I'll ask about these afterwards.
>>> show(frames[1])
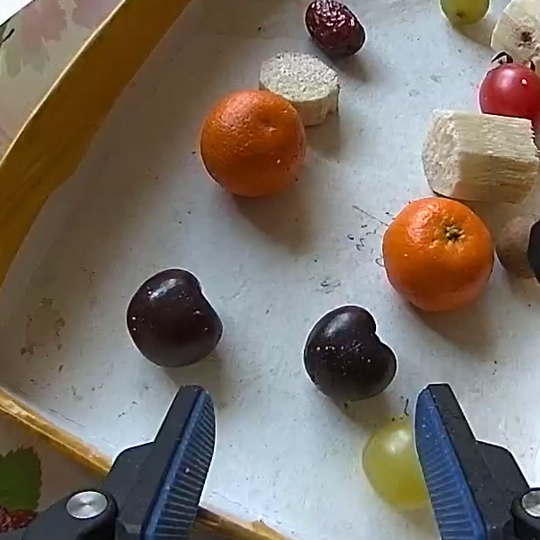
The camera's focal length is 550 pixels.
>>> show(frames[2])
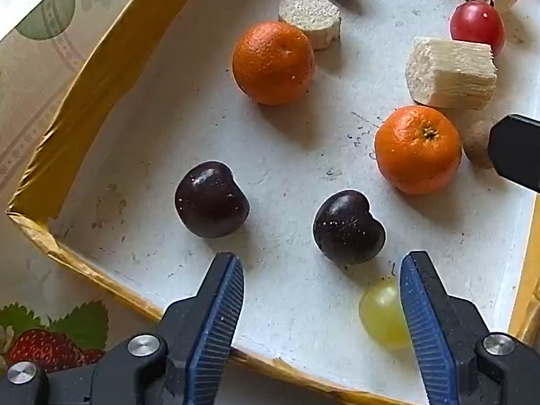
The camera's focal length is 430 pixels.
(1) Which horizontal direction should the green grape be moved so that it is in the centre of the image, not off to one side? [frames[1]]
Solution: left
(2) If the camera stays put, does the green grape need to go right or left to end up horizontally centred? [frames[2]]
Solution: left
